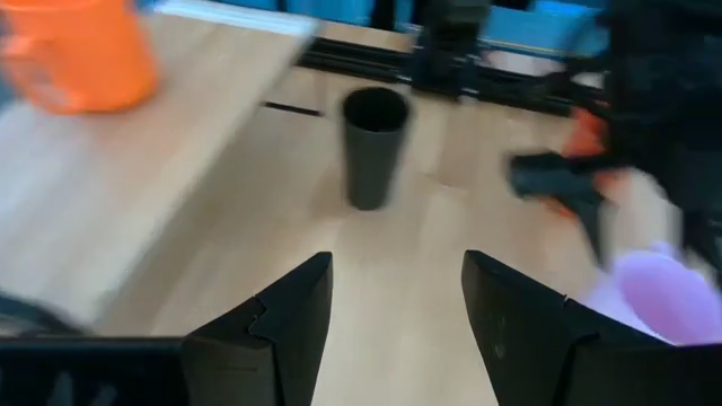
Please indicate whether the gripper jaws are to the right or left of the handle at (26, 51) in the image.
Right.
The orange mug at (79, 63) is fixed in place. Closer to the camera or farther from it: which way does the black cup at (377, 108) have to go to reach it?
Closer.
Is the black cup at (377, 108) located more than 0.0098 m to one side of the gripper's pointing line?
Yes.
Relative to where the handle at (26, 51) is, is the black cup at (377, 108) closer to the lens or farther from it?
Farther.
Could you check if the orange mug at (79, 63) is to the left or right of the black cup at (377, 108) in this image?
Left.
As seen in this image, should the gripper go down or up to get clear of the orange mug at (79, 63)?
Down.
